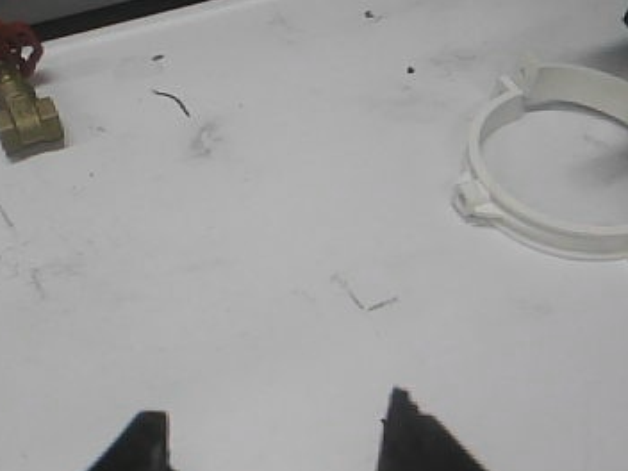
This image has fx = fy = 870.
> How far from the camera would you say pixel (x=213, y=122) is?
51.9 cm
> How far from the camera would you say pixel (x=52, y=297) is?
42.4 cm
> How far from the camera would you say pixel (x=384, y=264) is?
44.8 cm
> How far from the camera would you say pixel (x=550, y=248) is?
45.6 cm
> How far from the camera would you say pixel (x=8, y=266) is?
43.6 cm
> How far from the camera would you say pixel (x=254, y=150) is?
50.4 cm
